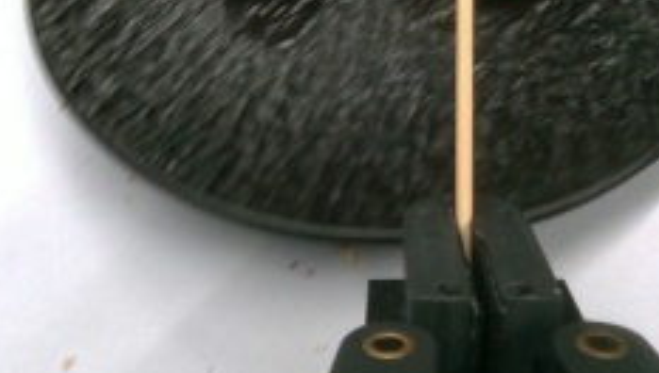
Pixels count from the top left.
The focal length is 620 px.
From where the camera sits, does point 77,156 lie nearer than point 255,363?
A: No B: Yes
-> A
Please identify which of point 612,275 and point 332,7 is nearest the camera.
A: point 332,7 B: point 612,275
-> B
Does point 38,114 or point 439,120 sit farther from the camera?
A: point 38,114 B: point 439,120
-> A
